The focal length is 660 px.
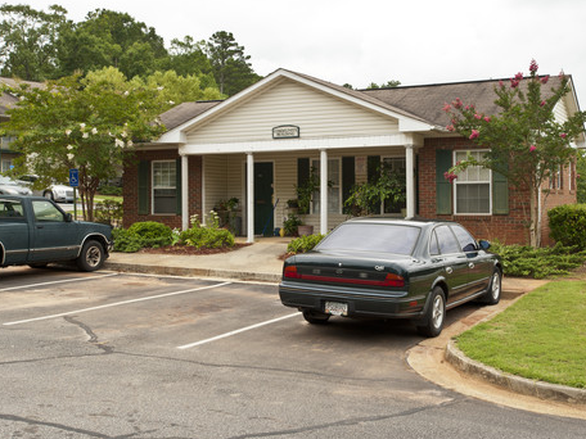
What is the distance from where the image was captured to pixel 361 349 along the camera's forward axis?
786 centimetres

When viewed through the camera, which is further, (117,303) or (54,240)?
(54,240)

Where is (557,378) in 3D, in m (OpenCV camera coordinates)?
(2.41, 1.45, 5.99)

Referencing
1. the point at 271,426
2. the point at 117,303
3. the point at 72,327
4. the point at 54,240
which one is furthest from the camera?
the point at 54,240

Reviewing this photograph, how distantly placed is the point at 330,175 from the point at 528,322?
12.3 m

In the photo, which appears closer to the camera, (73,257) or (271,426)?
(271,426)

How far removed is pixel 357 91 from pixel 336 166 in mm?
2361

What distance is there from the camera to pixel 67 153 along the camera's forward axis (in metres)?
18.5

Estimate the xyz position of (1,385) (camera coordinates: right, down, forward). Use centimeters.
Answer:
(-259, 148, 605)

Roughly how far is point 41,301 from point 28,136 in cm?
871

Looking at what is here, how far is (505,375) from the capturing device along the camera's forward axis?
6.22 m

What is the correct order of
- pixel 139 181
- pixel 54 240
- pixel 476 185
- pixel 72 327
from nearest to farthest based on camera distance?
pixel 72 327 → pixel 54 240 → pixel 476 185 → pixel 139 181

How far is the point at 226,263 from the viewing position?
51.0 ft

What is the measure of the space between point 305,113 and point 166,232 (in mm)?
5224

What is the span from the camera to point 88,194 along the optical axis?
68.6 feet

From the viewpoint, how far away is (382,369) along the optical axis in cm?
698

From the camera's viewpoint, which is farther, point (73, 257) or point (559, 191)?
point (559, 191)

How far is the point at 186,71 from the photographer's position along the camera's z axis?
77.9m

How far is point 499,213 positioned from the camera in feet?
53.5

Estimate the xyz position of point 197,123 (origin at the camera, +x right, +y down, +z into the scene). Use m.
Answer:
(-2.78, -2.79, 19.23)

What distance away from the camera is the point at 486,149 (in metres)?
16.5

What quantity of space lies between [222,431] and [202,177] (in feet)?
53.7

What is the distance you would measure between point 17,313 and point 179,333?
2.85 metres
